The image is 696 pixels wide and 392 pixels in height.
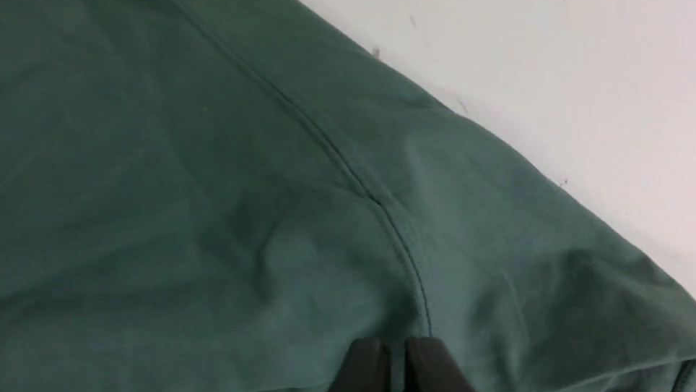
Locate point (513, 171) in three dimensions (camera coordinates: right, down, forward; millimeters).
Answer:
(77, -12, 300)

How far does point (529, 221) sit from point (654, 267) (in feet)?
0.210

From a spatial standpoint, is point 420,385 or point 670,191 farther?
point 670,191

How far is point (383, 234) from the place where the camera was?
0.269 metres

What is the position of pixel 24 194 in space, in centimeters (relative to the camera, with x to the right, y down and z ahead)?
(-12.9, 0.0, 26.8)

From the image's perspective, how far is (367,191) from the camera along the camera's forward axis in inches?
10.77

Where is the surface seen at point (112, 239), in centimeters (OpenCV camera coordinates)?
(-9.5, 1.7, 26.8)

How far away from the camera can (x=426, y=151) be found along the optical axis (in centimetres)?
28.6

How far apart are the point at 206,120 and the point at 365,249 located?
84 mm

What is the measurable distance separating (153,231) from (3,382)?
0.080 m

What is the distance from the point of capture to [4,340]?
10.21 inches

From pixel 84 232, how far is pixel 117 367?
5.5 cm

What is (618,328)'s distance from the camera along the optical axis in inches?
11.22

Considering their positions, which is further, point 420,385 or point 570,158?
point 570,158

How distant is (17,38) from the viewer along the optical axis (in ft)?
0.858

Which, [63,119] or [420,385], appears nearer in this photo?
[420,385]

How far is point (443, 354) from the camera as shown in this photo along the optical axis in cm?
10.4

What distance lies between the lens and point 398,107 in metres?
0.290

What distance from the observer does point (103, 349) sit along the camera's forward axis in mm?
264

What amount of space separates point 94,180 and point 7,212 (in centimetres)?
3.6

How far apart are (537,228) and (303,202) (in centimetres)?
11.2
